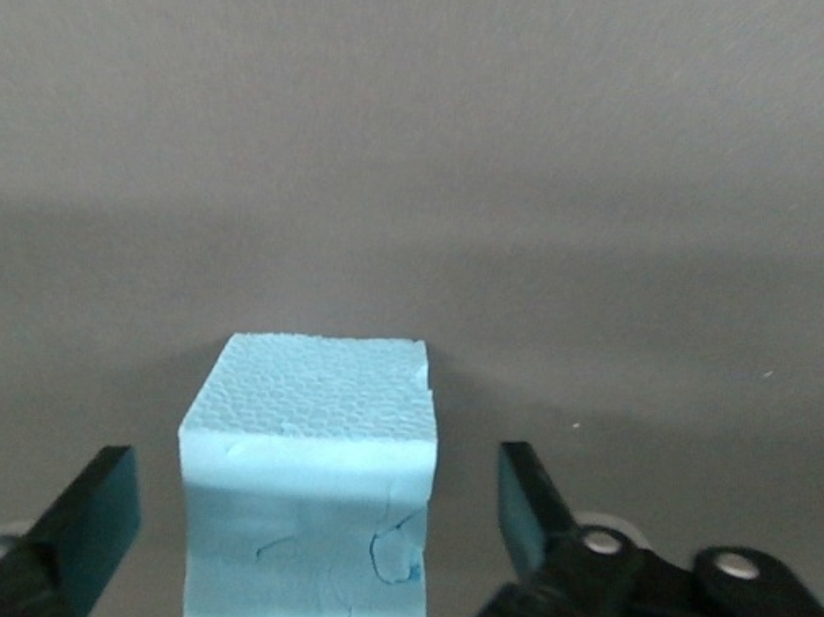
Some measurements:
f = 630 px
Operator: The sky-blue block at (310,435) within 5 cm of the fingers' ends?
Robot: yes
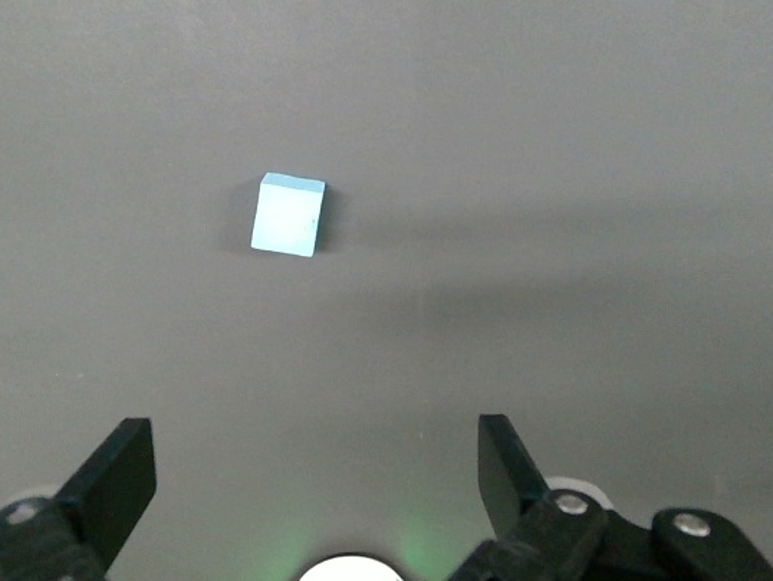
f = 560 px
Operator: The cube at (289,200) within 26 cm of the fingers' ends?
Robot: no
